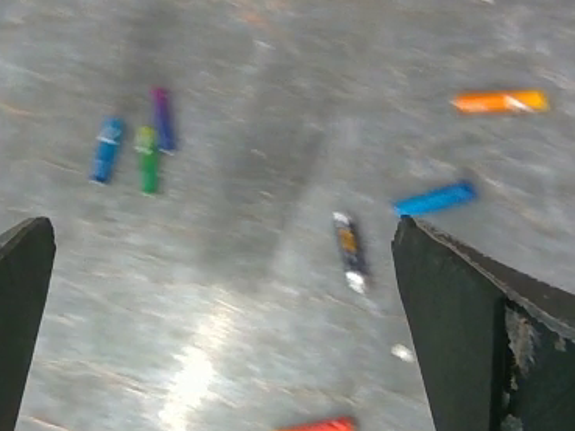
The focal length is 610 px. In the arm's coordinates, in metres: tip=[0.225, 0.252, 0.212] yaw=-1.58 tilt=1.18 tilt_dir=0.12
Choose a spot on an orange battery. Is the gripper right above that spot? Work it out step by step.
Orange battery: at (342, 428)
Going straight down, the gripper lands at: (339, 284)
Gap right in the picture ≈ -0.002 m
Gap up in the picture ≈ -0.073 m
Picture right, in the arm's axes = (cos(yaw), sin(yaw)) = (cos(-1.58), sin(-1.58)) = (-0.009, -1.000)
Picture up, in the arm's axes = (-sin(yaw), cos(yaw)) = (1.000, -0.009)
Move = gap right · picture right + gap up · picture up = -0.002 · (-0.009, -1.000) + (-0.073) · (1.000, -0.009) = (-0.073, 0.003) m
New position = tip + move = (0.225, 0.252) + (-0.073, 0.003) = (0.152, 0.255) m
Length of the move = √((-0.073)² + 0.003²) = 0.073 m
Lined up (within 0.02 m)? 0.073 ≥ 0.02, so no
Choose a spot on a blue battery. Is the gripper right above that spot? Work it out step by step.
Blue battery: at (458, 193)
Going straight down, the gripper lands at: (339, 284)
Gap right in the picture ≈ 0.067 m
Gap up in the picture ≈ 0.043 m
Picture right, in the arm's axes = (cos(yaw), sin(yaw)) = (cos(-1.58), sin(-1.58)) = (-0.009, -1.000)
Picture up, in the arm's axes = (-sin(yaw), cos(yaw)) = (1.000, -0.009)
Move = gap right · picture right + gap up · picture up = 0.067 · (-0.009, -1.000) + 0.043 · (1.000, -0.009) = (0.042, -0.067) m
New position = tip + move = (0.225, 0.252) + (0.042, -0.067) = (0.267, 0.185) m
Length of the move = √(0.042² + (-0.067)²) = 0.079 m
Lined up (within 0.02 m)? 0.079 ≥ 0.02, so no
